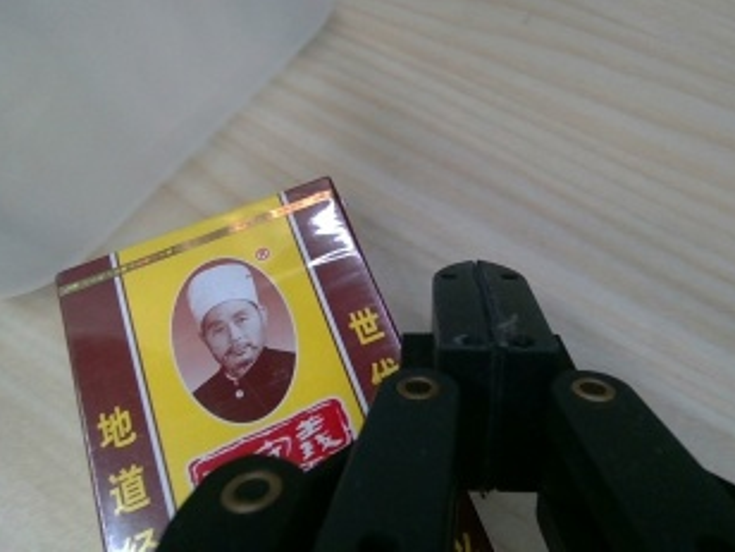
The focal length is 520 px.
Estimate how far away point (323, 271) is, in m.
0.118
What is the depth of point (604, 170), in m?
0.146
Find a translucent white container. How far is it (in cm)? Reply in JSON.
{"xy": [87, 75], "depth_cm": 15.4}
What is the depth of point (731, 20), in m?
0.170
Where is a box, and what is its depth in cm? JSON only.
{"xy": [230, 330], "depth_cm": 11.3}
